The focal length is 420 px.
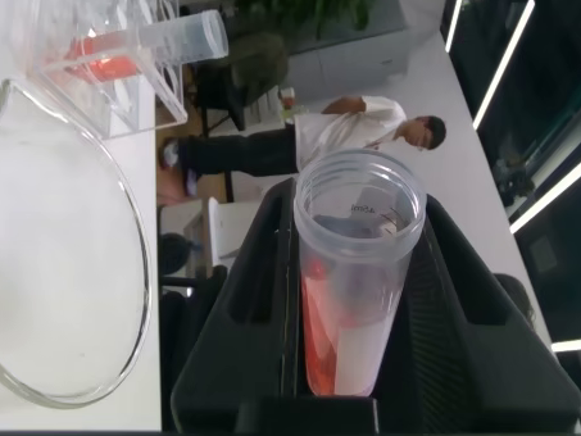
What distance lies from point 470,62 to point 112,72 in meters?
5.118

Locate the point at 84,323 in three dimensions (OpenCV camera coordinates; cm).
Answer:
(-13.4, 6.9, 27.9)

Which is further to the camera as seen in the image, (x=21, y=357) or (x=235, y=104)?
(x=235, y=104)

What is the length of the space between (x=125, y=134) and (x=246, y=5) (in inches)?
104.49

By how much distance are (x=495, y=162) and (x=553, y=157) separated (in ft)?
1.784

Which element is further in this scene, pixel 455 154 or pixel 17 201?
pixel 455 154

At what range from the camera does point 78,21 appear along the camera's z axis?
333 mm

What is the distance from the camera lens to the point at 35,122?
0.274 metres

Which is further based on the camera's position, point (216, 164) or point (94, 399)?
point (216, 164)

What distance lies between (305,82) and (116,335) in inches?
131.87

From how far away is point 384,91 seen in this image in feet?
11.531

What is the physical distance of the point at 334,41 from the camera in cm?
314.0

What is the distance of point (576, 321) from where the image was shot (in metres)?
3.867

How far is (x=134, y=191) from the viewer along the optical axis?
386 millimetres

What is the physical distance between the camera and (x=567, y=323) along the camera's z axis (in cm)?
396.2

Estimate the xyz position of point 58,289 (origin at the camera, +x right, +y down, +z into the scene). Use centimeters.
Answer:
(-14.1, 4.3, 26.3)

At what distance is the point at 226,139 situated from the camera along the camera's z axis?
93.73 inches

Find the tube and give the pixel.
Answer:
(353, 277)
